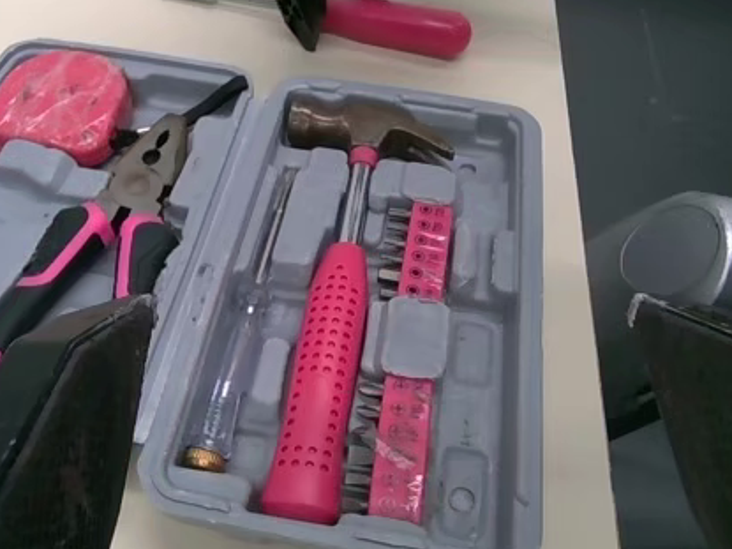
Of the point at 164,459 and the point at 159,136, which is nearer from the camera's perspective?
the point at 164,459

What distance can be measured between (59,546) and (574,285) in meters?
0.24

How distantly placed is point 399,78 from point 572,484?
0.21m

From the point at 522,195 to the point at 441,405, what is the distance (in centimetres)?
9.3

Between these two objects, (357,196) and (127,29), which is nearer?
(357,196)

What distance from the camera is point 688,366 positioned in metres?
0.09

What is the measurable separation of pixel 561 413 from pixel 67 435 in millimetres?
206

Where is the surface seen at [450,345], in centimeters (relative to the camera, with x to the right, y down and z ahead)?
(3.0, 2.5, 24.9)

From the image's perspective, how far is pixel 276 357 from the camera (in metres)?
0.24

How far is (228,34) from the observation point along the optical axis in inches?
14.02

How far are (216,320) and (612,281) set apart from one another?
240 mm

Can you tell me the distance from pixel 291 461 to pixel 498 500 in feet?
0.21

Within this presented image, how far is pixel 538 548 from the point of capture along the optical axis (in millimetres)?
198

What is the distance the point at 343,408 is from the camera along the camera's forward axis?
22.4cm

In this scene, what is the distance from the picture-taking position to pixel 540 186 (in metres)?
0.28

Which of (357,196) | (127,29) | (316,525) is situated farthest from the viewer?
(127,29)

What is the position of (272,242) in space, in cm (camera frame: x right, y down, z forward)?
(-3.6, -1.2, 26.3)

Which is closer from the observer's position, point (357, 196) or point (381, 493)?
point (381, 493)

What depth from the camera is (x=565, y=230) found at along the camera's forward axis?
0.29 meters

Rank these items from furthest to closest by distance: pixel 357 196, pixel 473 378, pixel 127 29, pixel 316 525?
pixel 127 29 > pixel 357 196 > pixel 473 378 > pixel 316 525

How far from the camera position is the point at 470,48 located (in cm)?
36.1

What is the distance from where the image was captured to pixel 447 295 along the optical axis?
0.26m

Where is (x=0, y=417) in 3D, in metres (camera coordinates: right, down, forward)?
(-0.033, 0.013, 0.062)
